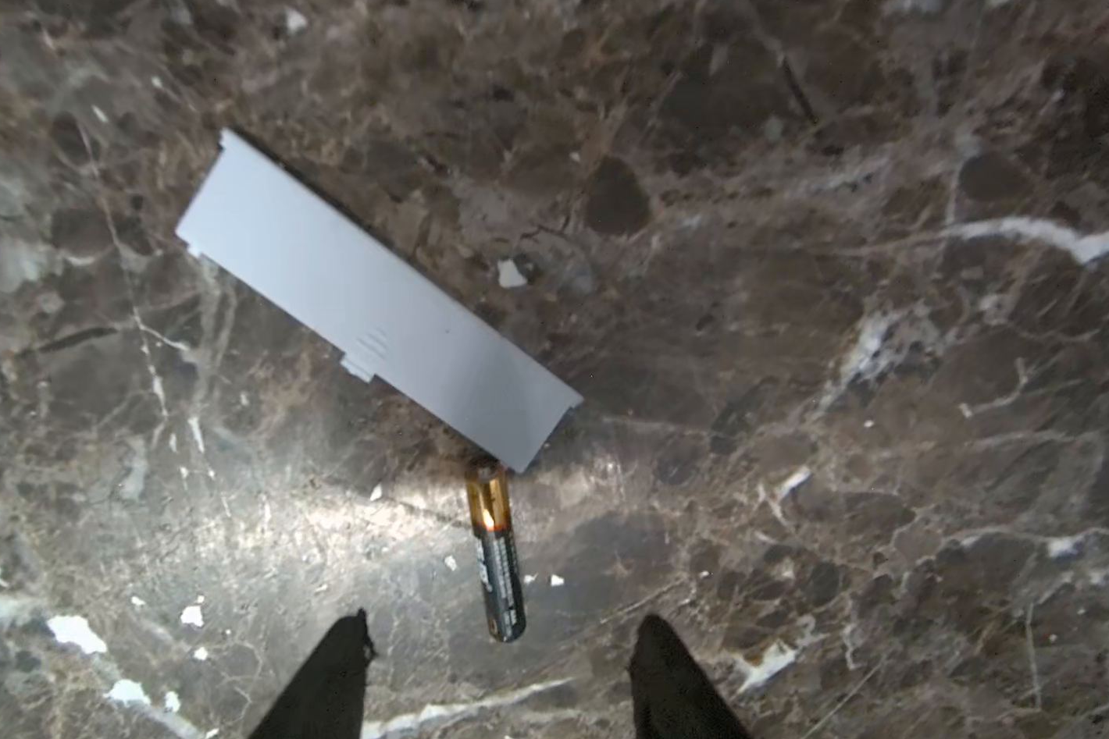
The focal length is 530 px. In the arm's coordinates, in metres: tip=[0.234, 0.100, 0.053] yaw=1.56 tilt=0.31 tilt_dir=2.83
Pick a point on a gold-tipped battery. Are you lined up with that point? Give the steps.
Gold-tipped battery: at (483, 475)
Where the gripper would land: (483, 529)
Error right in the picture ≈ 0.000 m
Error up in the picture ≈ 0.012 m
Picture right, in the arm's axes = (cos(yaw), sin(yaw)) = (cos(1.56), sin(1.56)) = (0.011, 1.000)
Picture up, in the arm's axes = (-sin(yaw), cos(yaw)) = (-1.000, 0.011)
Move = error right * picture right + error up * picture up = 0.000 * (0.011, 1.000) + 0.012 * (-1.000, 0.011) = (-0.012, 0.000) m
New position = tip + move = (0.234, 0.100) + (-0.012, 0.000) = (0.222, 0.100) m
Length of the move = sqrt((-0.012)^2 + 0.000^2) = 0.012 m
Lined up (within 0.02 m)? 0.012 < 0.02, so yes
